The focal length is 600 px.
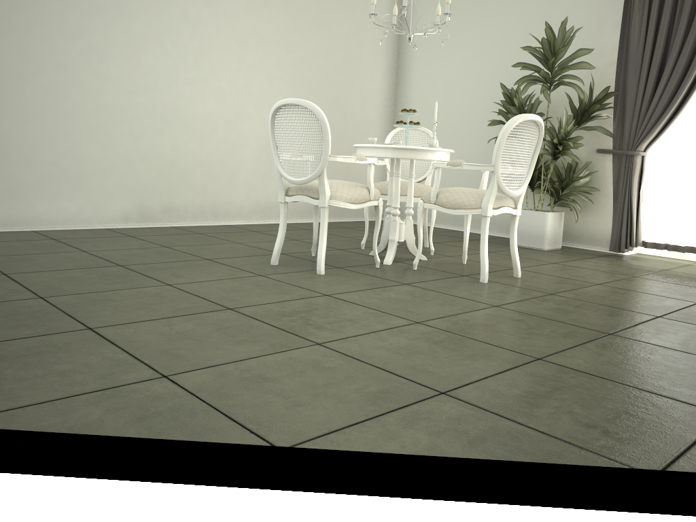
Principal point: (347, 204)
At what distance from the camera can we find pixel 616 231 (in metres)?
5.41

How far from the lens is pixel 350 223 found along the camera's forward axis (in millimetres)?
7019

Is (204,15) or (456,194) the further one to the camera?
(204,15)

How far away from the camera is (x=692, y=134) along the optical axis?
5118 millimetres

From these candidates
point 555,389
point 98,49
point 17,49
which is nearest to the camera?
point 555,389

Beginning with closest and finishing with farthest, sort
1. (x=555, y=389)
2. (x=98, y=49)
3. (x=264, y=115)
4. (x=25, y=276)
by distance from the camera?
(x=555, y=389), (x=25, y=276), (x=98, y=49), (x=264, y=115)

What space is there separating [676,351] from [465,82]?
4856 mm

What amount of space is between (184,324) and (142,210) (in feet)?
10.9

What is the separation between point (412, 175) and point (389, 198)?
25cm

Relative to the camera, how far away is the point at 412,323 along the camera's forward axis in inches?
104

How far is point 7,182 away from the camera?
471 centimetres

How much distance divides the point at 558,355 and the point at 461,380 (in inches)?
21.4

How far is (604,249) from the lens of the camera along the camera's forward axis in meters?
5.71

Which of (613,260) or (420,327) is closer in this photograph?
(420,327)

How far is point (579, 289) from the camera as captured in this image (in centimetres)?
370

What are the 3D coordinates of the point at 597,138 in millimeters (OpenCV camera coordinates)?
(2394, -634, 5768)

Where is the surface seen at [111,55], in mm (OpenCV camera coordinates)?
(-2039, -1282, 5165)

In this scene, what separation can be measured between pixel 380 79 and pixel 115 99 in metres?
3.34

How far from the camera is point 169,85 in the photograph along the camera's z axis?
219 inches

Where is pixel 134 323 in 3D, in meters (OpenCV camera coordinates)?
(-0.85, 0.47, 2.39)

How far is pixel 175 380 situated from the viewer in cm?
181

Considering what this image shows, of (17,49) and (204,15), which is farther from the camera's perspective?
(204,15)

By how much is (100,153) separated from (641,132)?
466 cm
